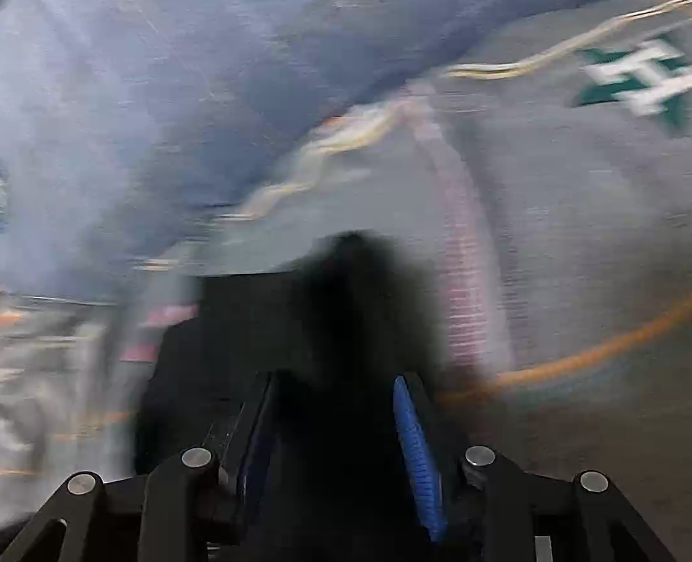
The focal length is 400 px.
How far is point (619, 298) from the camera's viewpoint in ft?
0.38

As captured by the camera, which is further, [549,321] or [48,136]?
[48,136]

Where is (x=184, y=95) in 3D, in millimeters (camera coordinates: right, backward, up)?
(-160, -340, 186)

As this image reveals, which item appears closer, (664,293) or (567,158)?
(664,293)

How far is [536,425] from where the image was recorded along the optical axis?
0.11 meters

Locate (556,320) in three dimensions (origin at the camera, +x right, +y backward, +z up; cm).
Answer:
(7.7, -12.9, -1.5)

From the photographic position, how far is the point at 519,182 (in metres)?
0.17

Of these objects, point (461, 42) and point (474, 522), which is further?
point (461, 42)

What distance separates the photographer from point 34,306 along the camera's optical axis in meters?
0.51

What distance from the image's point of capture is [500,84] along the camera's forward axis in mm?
215

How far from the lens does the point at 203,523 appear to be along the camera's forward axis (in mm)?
64

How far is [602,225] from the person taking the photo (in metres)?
0.13

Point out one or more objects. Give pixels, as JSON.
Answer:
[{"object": "black pants", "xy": [355, 300]}]

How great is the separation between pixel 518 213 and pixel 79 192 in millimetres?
490

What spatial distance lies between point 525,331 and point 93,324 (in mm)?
587

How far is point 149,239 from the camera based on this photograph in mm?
458

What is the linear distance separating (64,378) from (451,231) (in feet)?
1.87

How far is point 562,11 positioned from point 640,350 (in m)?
0.29
